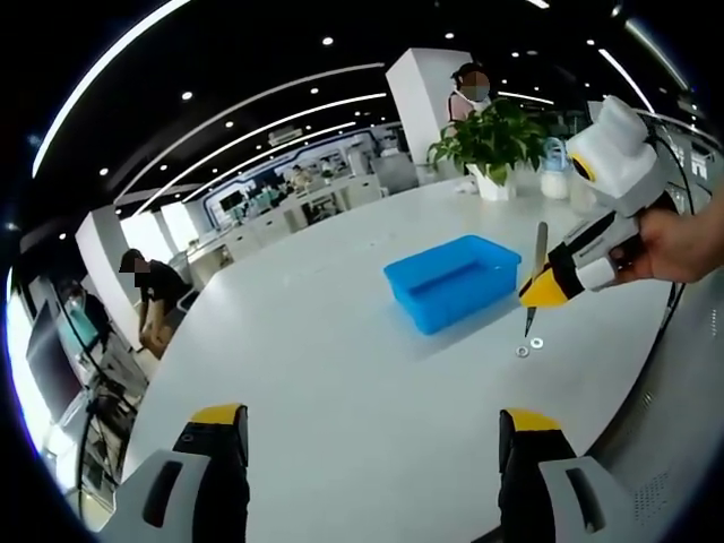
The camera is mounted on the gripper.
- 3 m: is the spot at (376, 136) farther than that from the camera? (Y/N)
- Y
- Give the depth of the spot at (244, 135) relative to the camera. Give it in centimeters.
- Somewhere near 328.3 cm.
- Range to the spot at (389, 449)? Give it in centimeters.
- Looks like 18.5 cm.
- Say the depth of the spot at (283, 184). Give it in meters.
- Roughly 4.537 m.
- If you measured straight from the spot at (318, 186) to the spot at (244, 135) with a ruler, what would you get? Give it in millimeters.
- I'd say 1893 mm.
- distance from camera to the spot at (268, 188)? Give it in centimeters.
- About 455.8 cm.
